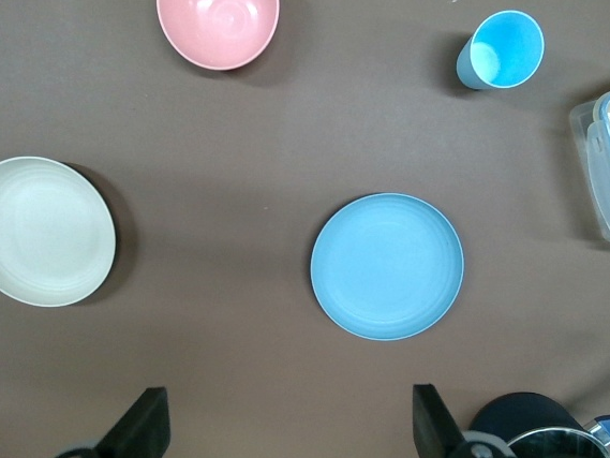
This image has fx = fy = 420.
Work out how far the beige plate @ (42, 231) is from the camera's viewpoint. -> Estimated at 567 millimetres.
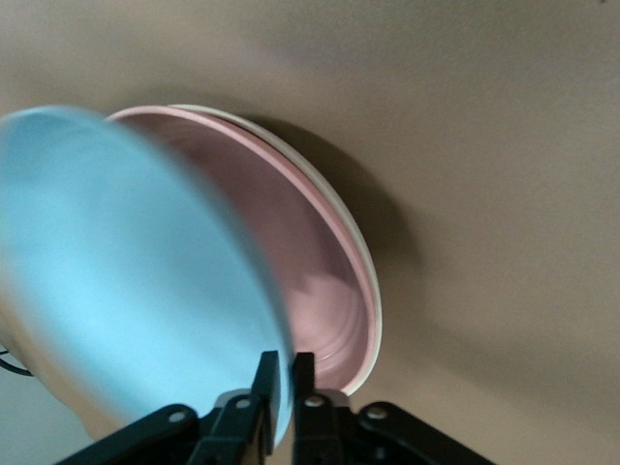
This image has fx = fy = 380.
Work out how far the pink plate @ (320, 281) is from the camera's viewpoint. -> Estimated at 220 millimetres.
